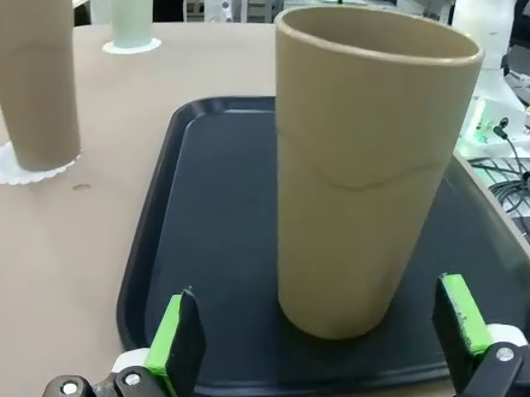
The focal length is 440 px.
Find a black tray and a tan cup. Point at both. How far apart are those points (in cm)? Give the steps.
Black tray: pixel (206, 236), depth ≈ 29.3 cm
Tan cup: pixel (375, 83), depth ≈ 14.0 cm
Difference across the image ≈ 11.3 cm
Depth difference = 29.3 - 14.0 = 15.3 cm
Straight-line distance = sqrt(difference across the image^2 + depth difference^2) = sqrt(11.3^2 + 15.3^2) = 19.0 cm
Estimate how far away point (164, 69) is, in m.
0.571
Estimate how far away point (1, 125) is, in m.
0.410
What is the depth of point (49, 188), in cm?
32.5
